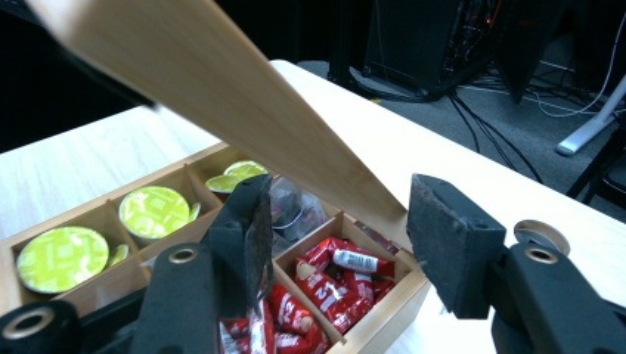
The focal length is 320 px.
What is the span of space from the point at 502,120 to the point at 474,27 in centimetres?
54.8

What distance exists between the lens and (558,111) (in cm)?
169.2

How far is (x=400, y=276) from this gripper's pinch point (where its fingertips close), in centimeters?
14.5

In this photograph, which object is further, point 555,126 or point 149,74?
point 555,126

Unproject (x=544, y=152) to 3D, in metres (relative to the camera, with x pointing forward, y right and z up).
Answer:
(1.442, 1.049, 0.108)

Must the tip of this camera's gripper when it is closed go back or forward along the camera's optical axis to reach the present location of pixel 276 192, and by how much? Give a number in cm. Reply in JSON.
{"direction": "forward", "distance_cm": 16.0}

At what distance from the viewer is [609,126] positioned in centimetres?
158.2

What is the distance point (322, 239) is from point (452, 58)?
174.8cm

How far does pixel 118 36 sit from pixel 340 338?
0.601ft

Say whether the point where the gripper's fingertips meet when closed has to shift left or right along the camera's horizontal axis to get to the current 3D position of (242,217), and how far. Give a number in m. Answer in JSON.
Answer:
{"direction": "left", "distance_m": 0.024}

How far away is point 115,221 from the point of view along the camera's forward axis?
0.262m

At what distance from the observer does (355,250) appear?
23.7 centimetres

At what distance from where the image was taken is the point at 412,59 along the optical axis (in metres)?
1.667

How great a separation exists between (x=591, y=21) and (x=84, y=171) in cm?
227.1

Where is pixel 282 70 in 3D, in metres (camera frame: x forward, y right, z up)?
(0.627, -0.058, 0.208)

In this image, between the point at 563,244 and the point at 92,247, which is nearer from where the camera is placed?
the point at 92,247

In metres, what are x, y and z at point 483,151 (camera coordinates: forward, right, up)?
(1.452, 0.778, 0.115)

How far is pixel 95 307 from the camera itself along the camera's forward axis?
22.2 cm

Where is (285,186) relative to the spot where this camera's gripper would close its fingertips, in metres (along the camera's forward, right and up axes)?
(0.166, -0.032, -0.002)

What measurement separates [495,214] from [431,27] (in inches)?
56.50

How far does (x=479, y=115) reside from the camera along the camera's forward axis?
1.671m

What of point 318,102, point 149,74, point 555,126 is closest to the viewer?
point 149,74

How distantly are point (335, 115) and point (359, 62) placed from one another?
1.400 m

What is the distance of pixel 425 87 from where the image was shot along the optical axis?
1.713m

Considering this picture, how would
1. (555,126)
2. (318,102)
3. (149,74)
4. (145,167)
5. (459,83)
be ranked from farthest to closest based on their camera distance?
(459,83) → (555,126) → (318,102) → (145,167) → (149,74)

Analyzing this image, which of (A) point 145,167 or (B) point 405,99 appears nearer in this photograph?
(A) point 145,167

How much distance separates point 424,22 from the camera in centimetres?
152.1
